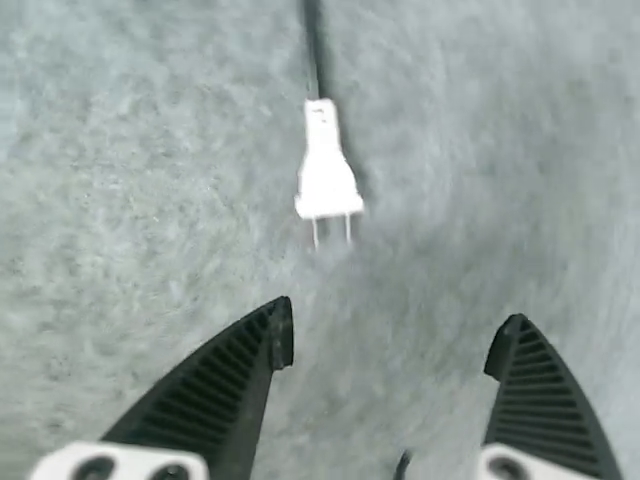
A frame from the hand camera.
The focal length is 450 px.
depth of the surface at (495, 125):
7 in.
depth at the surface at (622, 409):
10 in.
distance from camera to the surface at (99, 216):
6 in.
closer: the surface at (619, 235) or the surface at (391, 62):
The surface at (391, 62).
